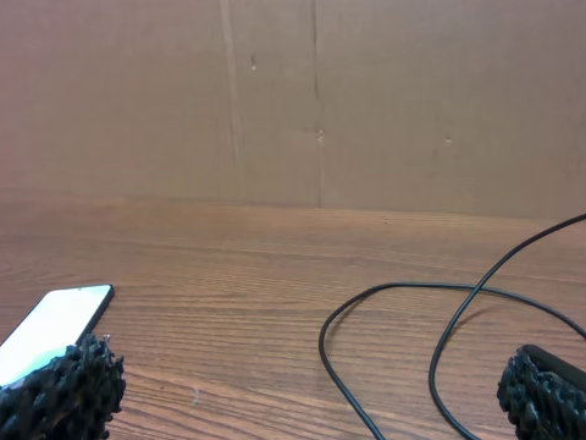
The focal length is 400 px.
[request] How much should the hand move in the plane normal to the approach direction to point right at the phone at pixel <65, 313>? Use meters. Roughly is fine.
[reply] 0.27 meters to the left, 0.19 meters down
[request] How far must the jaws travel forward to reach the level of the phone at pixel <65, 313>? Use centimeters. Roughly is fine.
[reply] 26 centimeters
